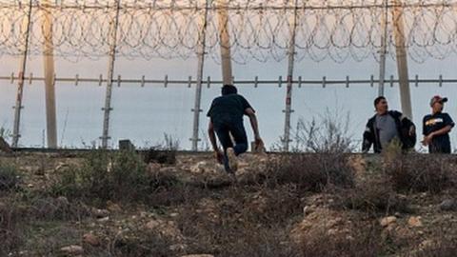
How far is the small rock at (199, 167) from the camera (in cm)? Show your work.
Endpoints: (190, 169), (205, 169)
Real span ≈ 20.5 cm
Span in pixels = 205 - 190 = 15 px
Focal length ≈ 1470 px
Distance = focal length * real span / span in pixels = 1470 * 20.5 / 15 = 2009.0 cm
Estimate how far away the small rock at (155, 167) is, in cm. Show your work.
Endpoints: (147, 166), (161, 167)
Real span ≈ 18.0 cm
Span in pixels = sqrt((161 - 147)^2 + (167 - 166)^2) = 14 px
Distance = focal length * real span / span in pixels = 1470 * 18.0 / 14 = 1890.0 cm
